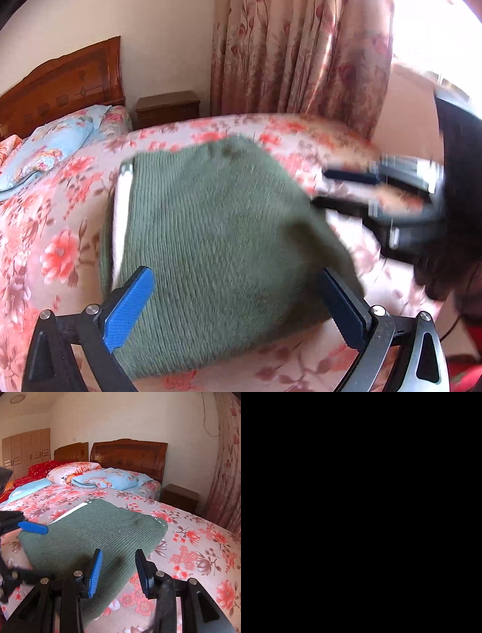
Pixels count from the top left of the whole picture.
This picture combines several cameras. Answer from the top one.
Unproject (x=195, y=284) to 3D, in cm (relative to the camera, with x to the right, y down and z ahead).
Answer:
(-2.7, 5.3, 10.7)

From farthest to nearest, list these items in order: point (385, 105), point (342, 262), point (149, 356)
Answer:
1. point (385, 105)
2. point (342, 262)
3. point (149, 356)

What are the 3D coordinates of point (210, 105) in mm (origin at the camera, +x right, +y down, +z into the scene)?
(-245, -754, 1499)

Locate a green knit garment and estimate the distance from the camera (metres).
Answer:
(217, 242), 0.130 metres

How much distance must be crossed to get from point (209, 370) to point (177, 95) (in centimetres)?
162.0

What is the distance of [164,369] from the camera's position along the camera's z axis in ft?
0.231

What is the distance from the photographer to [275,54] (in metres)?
0.660

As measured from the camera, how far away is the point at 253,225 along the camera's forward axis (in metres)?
0.141

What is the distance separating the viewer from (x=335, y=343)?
5.12 inches

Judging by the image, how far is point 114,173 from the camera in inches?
10.87

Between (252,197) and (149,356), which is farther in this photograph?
(252,197)

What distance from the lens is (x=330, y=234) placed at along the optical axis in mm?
138

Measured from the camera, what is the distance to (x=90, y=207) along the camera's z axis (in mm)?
220

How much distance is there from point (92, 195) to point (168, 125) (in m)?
0.251

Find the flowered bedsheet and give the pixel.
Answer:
(29, 249)

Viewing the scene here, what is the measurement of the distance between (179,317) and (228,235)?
6.5 cm

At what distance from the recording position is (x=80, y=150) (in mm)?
330

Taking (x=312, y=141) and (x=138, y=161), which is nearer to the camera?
(x=138, y=161)

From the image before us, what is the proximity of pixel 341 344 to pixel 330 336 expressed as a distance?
16 millimetres
